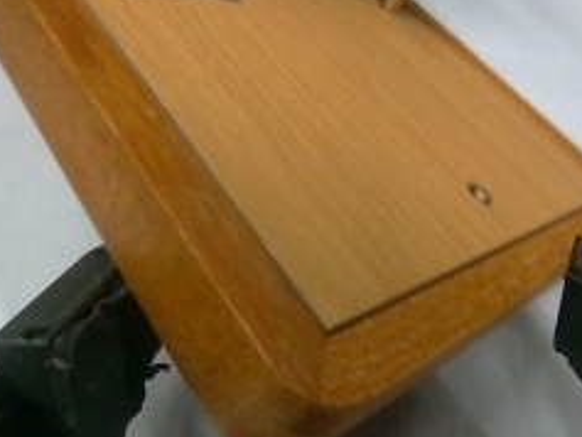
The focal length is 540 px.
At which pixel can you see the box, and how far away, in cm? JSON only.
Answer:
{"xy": [315, 168], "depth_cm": 8.3}

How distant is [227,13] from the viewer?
3.97 inches

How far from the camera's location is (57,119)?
2.99 inches

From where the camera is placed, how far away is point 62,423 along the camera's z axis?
2.38 inches

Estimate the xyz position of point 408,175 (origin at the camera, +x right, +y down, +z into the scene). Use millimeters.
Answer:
(20, -7, 90)

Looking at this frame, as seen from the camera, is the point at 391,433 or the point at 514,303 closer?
the point at 514,303

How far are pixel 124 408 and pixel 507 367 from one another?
9.0 cm

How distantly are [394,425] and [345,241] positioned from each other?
0.188 feet

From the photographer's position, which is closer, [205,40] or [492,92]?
[205,40]

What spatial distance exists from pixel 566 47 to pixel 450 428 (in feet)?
0.51

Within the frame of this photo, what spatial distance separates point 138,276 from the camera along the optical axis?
0.223 feet

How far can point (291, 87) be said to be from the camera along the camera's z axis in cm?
9.4

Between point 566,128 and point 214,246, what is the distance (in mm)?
153

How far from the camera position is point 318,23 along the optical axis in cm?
11.2

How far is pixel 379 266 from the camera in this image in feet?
0.24

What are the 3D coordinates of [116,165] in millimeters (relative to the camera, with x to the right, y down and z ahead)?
(-22, -7, 68)

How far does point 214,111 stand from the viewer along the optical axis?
0.267ft
